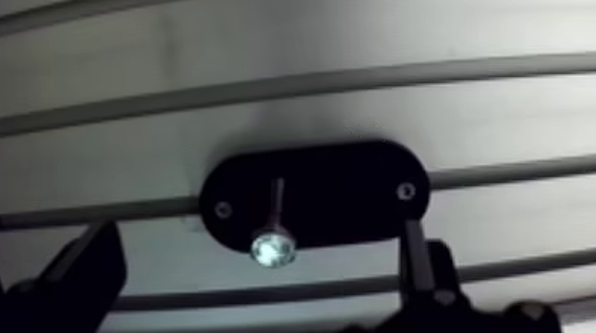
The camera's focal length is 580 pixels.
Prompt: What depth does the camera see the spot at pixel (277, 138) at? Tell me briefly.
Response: Looking through the camera, the spot at pixel (277, 138) is about 26.1 cm away.

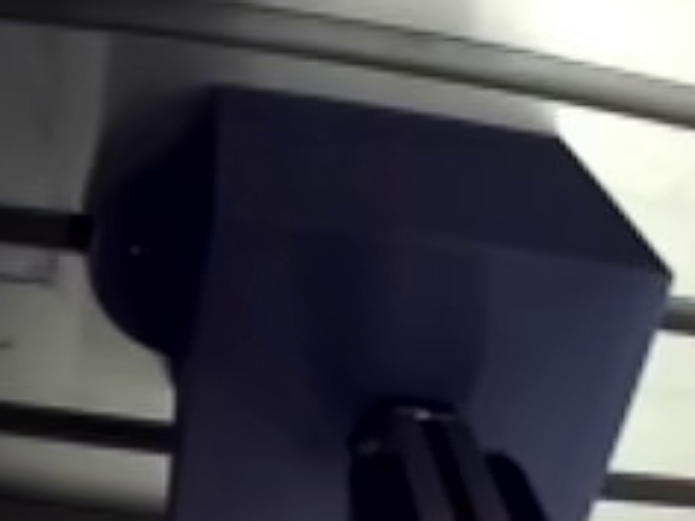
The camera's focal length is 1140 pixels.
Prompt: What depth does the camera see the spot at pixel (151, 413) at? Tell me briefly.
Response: Looking through the camera, the spot at pixel (151, 413) is about 26.0 cm away.

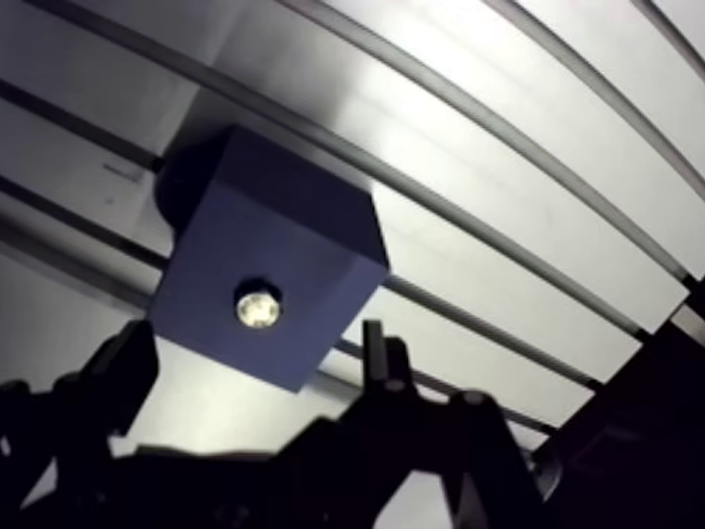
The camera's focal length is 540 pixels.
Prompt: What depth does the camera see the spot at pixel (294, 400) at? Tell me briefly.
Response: Looking through the camera, the spot at pixel (294, 400) is about 32.1 cm away.

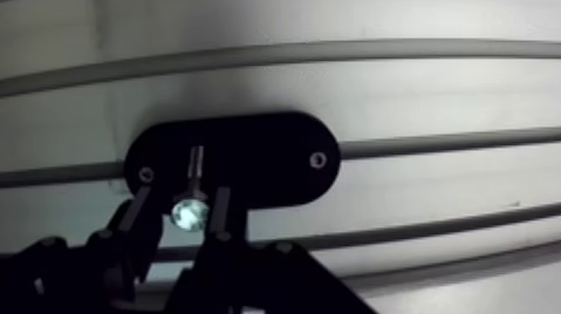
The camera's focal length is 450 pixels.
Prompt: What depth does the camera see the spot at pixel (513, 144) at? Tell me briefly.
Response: Looking through the camera, the spot at pixel (513, 144) is about 23.2 cm away.

